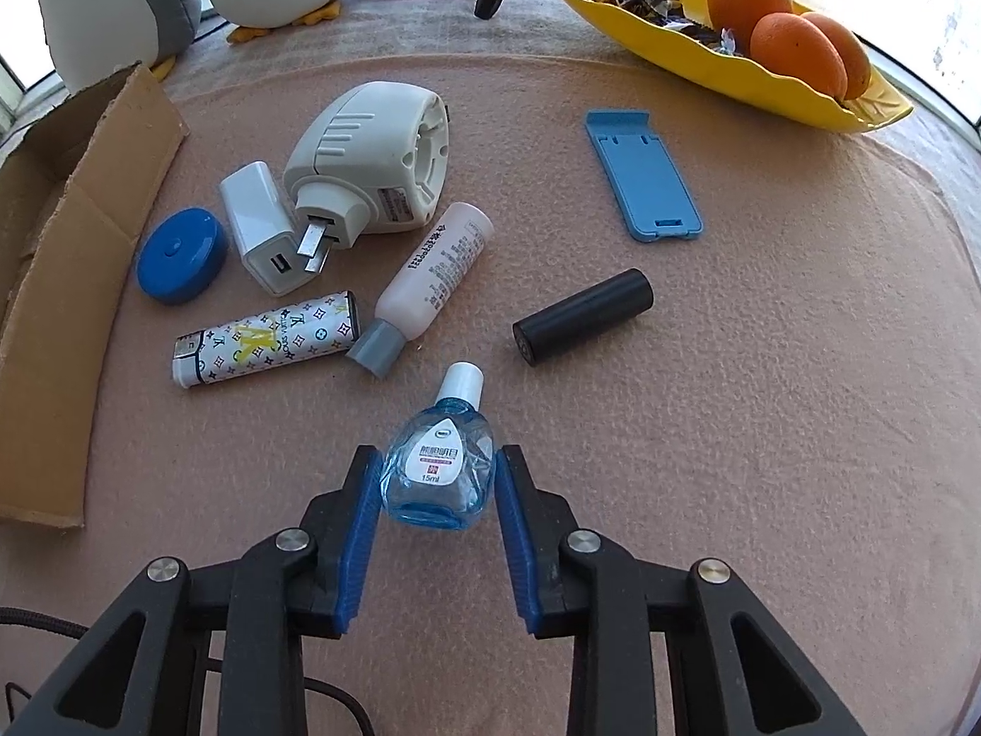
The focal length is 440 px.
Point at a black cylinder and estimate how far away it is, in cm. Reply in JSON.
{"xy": [585, 315], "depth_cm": 14.3}
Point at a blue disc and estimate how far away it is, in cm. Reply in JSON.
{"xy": [185, 250], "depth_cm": 17.6}
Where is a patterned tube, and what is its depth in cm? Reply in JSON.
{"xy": [319, 328], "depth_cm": 15.5}
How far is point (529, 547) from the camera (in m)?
0.078
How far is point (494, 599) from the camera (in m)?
0.125
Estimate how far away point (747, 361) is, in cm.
14.3
